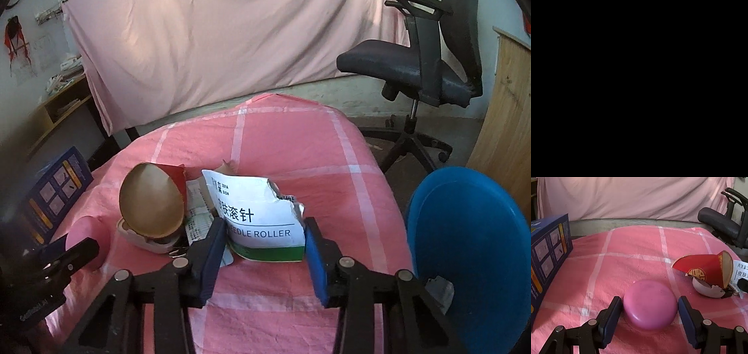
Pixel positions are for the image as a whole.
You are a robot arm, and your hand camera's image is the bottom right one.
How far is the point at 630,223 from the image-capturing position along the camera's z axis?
1.095m

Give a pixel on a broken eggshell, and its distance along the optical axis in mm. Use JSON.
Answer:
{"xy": [707, 290], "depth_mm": 133}

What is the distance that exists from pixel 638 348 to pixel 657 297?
5.2cm

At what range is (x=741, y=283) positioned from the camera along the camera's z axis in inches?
5.47

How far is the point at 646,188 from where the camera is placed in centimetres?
84.0

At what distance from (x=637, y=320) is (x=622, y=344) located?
27 mm

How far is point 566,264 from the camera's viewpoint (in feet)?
0.530

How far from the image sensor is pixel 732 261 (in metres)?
0.138

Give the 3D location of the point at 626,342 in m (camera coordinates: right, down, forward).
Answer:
(-0.013, 0.067, 0.090)

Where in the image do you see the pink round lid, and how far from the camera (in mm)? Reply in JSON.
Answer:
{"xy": [649, 303], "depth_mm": 104}

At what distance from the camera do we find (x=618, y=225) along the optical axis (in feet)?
3.617

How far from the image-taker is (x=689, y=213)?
0.969 metres

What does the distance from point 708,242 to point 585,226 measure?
113.4 cm

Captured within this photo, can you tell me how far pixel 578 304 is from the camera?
11.1 centimetres

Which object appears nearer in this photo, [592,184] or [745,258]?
[592,184]

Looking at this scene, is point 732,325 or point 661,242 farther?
point 661,242

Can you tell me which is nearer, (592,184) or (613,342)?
(613,342)

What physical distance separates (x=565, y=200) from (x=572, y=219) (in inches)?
8.14

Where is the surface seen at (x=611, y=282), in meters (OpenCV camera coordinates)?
(-0.032, 0.019, 0.137)
